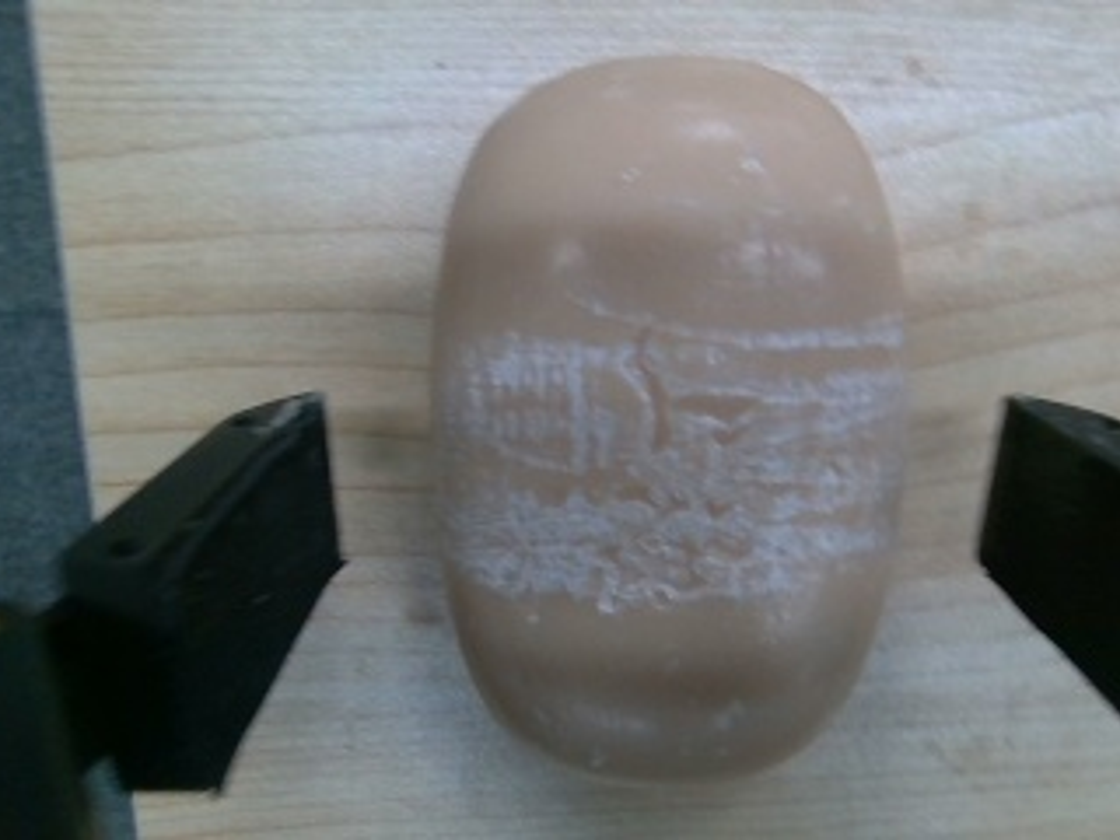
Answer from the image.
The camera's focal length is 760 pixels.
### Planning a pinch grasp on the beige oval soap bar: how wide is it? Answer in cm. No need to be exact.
5 cm.

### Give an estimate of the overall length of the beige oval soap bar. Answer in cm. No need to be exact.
8 cm.

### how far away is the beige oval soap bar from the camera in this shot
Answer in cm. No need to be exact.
8 cm.

